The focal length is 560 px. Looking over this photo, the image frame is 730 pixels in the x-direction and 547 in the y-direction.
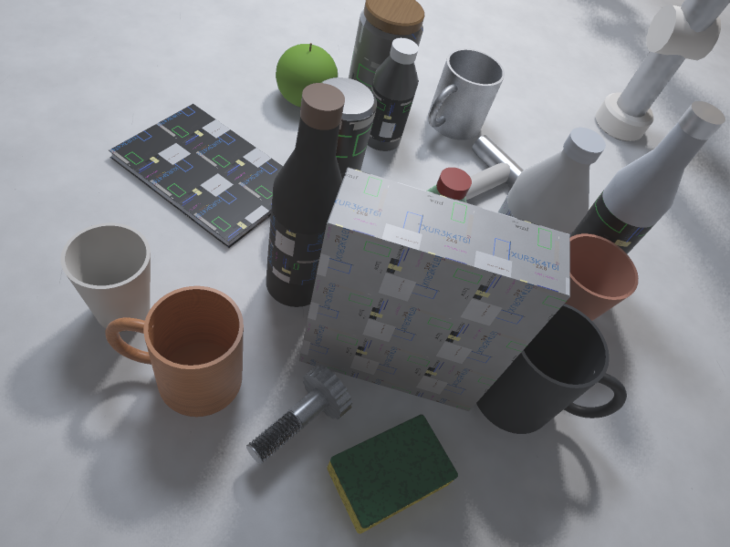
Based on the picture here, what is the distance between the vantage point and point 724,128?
35.39 inches

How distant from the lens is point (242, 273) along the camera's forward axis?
568 millimetres

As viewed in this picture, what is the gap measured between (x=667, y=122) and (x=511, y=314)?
0.66 m

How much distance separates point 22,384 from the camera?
0.47 metres

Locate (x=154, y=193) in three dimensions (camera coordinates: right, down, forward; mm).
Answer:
(-228, -87, 607)

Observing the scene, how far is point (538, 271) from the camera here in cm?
37.4

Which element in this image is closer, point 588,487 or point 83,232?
point 83,232

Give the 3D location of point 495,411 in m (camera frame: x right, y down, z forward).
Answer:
(0.119, 0.126, 0.510)

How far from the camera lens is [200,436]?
46.8 cm

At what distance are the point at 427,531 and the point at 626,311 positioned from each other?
347mm

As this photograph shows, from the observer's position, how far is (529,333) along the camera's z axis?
0.41m

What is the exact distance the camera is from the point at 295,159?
0.43m

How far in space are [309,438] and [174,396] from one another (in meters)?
0.12

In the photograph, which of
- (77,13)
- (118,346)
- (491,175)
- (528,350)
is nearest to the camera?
(118,346)

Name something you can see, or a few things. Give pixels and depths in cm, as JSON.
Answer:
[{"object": "box", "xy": [429, 290], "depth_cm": 39.5}, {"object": "sponge", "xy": [391, 472], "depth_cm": 45.3}, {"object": "bottle", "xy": [650, 181], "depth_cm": 51.7}, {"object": "bolt", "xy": [297, 417], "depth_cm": 45.8}]

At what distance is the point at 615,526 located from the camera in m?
0.49

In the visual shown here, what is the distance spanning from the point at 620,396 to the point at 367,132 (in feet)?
1.14

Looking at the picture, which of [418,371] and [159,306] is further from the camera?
[418,371]
